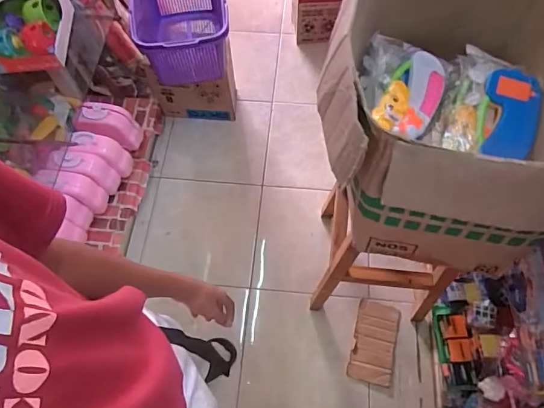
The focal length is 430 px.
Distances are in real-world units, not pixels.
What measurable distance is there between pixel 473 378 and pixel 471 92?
2.415 feet

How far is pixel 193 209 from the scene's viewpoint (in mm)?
1570

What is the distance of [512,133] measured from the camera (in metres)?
0.76

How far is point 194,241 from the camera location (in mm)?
1512

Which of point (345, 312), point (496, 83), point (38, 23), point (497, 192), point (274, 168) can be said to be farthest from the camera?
point (274, 168)

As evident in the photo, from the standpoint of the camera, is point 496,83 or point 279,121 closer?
point 496,83

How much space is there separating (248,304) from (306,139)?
65.5 centimetres

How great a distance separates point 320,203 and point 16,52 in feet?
3.40

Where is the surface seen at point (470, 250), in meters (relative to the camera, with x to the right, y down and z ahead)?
(0.310, 0.072, 0.667)

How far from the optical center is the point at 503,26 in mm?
766

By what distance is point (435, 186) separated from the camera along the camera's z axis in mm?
544

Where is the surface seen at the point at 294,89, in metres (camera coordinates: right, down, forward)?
(0.093, -0.479, 1.779)

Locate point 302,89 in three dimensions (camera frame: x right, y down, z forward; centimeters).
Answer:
(12.7, -47.4, 176.4)

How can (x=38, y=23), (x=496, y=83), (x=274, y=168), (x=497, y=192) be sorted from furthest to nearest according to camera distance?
(x=274, y=168) → (x=38, y=23) → (x=496, y=83) → (x=497, y=192)

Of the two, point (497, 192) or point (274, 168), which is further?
point (274, 168)

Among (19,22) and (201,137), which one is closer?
(19,22)

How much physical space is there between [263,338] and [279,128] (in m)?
0.79

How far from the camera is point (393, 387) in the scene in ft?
4.15

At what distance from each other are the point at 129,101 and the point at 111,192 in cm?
45.5

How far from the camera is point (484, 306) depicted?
3.675ft

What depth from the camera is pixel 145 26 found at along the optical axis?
1508 millimetres

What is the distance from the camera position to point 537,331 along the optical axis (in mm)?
749

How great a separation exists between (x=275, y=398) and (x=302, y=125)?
3.216ft
